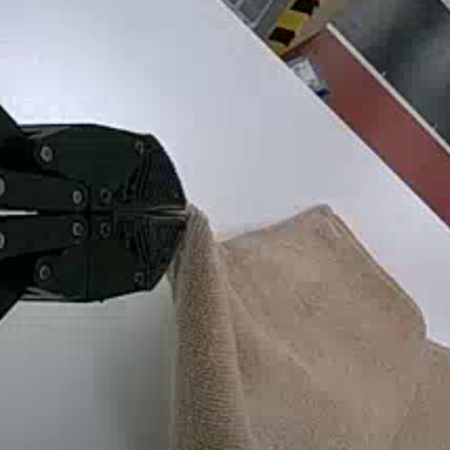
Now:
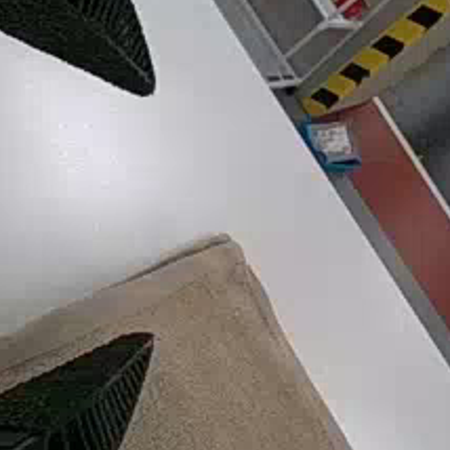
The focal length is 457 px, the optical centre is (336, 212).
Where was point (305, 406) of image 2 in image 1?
[356, 250]
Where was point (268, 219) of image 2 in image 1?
[296, 141]
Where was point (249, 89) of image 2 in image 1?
[253, 50]
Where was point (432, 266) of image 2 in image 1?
[416, 173]
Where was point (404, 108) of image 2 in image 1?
[358, 28]
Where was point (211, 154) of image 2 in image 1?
[247, 104]
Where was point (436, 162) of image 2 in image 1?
[400, 76]
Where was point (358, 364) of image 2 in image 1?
[381, 226]
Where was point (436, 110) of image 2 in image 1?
[389, 23]
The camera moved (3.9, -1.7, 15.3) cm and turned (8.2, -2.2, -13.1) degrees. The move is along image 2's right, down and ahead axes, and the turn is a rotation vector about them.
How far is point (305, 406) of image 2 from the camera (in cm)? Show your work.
In image 1: (356, 250)
Lens distortion: small
Corrected for the turn = (356, 250) rotated by (-8.2, 2.2, 13.1) degrees = (357, 322)
Disparity in y = 322 - 406 = -84 px
Pixels from centre = 322 - 212 = 110 px
Depth = (focal length · move down - pixels from centre · move ahead) / disparity = (457 · (-1.7) - 110 · 15.3) / (-84) = (-776.9 - 1683) / (-84) = -2459.9 / (-84) = 29.3 cm
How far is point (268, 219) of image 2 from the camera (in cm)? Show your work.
In image 1: (296, 141)
Lens distortion: small
Corrected for the turn = (296, 141) rotated by (-8.2, 2.2, 13.1) degrees = (323, 201)
Disparity in x = 323 - 268 = 55 px
Pixels from centre = 323 - 336 = -13 px
Depth = (focal length · move right - pixels from centre · move ahead) / disparity = (457 · 3.9 - (-13) · 15.3) / 55 = (1782.3 - (-198.9)) / 55 = 1981.2 / 55 = 36.0 cm
